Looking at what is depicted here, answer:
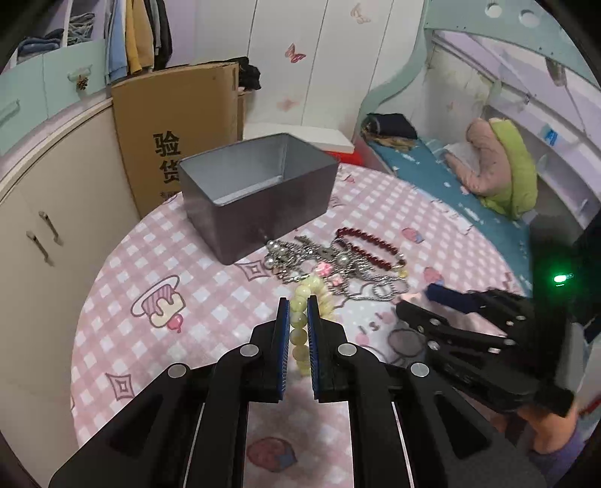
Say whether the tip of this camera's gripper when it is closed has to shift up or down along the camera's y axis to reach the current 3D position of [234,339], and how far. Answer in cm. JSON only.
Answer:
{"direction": "down", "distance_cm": 3.3}

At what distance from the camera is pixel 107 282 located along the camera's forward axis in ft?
0.552

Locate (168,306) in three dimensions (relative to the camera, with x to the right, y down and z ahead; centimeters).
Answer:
(-10.7, 4.7, 16.8)

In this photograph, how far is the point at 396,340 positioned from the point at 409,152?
57.01 inches

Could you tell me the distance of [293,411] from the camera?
0.429 feet

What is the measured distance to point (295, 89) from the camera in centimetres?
119.6

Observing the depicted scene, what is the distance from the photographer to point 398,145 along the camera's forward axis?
1.235 meters

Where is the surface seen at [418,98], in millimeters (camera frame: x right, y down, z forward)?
(883, -1098, 1241)

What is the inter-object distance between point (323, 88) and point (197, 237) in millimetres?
1433

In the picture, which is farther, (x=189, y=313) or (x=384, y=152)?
(x=384, y=152)

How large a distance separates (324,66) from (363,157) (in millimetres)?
654

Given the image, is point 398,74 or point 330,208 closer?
point 330,208

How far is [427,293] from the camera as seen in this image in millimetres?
206

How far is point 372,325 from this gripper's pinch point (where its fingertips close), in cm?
8.9

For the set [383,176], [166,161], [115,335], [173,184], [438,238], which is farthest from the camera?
[173,184]

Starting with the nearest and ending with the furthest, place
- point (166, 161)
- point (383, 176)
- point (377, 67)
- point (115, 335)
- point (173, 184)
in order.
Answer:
point (115, 335)
point (383, 176)
point (166, 161)
point (173, 184)
point (377, 67)

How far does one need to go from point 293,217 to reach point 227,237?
7.5cm

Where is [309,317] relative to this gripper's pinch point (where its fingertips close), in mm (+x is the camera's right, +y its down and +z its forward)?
(6, -5, -30)

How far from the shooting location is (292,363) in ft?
0.511

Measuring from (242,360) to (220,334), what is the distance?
10.1 cm

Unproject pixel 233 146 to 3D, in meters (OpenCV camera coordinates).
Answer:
(-0.069, -0.113, 0.229)

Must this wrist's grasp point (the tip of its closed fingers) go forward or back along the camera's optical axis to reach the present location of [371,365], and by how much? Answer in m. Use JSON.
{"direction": "back", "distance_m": 0.062}

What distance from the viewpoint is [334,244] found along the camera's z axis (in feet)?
0.794

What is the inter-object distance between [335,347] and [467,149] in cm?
168.7

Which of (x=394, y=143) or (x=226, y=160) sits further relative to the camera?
(x=394, y=143)

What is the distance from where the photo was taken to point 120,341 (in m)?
0.137

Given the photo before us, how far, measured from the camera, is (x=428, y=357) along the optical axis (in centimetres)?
11.5
